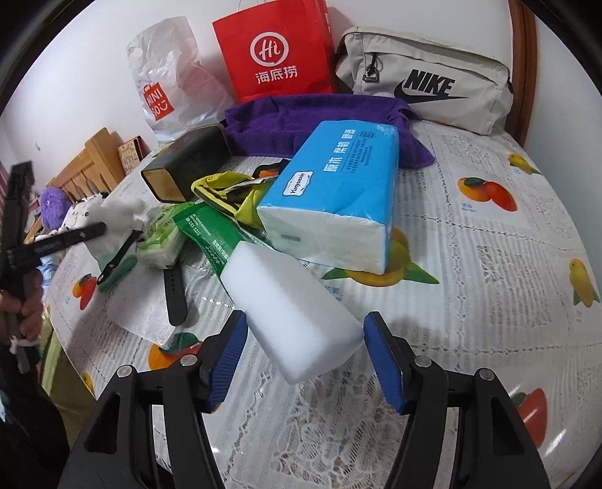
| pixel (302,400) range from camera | 12.2 centimeters |
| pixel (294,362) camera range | 8.7 centimeters |
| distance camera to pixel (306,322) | 9.3 centimeters |
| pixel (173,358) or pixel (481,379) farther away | pixel (173,358) |
